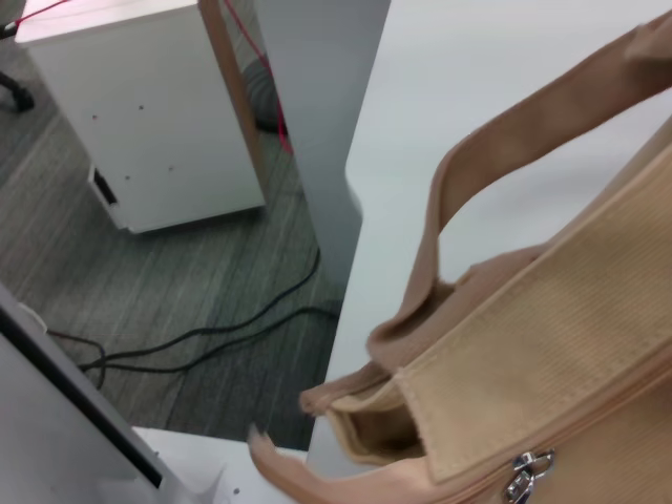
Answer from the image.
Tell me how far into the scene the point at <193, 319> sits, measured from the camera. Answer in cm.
143 centimetres
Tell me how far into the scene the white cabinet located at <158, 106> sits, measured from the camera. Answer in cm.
130 centimetres
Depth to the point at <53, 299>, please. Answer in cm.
153 centimetres
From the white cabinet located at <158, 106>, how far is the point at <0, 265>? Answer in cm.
67 centimetres
